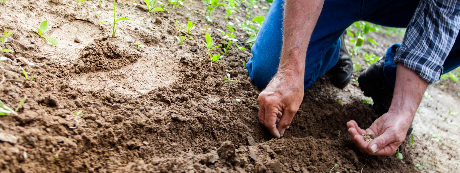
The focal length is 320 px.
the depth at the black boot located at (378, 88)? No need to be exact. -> 30 inches
